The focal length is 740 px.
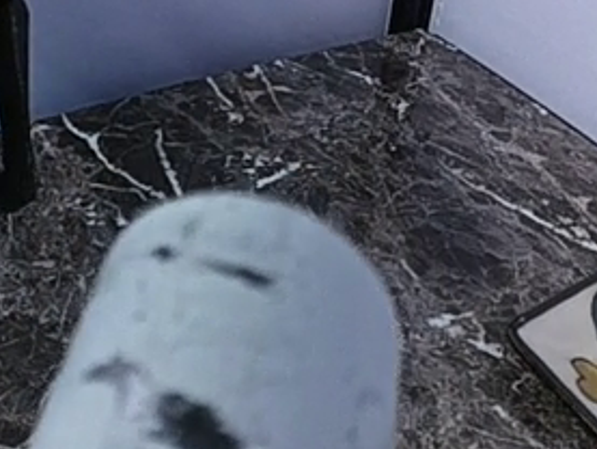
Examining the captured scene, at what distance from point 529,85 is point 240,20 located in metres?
0.26

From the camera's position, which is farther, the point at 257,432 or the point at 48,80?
the point at 48,80

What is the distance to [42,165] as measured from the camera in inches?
17.95

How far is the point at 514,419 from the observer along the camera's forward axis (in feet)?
1.14

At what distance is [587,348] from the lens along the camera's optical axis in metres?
0.37

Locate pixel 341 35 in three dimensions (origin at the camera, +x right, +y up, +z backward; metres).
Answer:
(0.043, 0.180, -0.694)

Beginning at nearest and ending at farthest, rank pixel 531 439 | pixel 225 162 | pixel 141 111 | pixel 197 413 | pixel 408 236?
pixel 197 413 < pixel 531 439 < pixel 408 236 < pixel 225 162 < pixel 141 111

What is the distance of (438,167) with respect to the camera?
0.50 metres

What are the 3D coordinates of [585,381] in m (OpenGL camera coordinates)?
(0.145, -0.079, -0.350)

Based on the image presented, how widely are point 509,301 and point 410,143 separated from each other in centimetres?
15.5

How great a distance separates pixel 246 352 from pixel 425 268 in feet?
1.18

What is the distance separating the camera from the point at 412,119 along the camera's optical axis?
1.789 ft

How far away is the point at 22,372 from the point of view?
0.33 meters

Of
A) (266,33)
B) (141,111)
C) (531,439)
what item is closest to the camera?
(531,439)

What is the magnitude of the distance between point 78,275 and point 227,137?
6.31 inches

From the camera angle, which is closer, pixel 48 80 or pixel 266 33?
pixel 48 80

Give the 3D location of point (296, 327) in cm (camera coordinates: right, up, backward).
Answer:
(0.0, -1.0, -7.4)

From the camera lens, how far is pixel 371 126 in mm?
533

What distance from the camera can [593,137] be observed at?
587 mm

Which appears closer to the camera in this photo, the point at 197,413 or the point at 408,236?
the point at 197,413

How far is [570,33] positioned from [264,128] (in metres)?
0.27

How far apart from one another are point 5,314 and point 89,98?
25.8cm

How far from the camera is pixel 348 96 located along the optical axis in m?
0.56
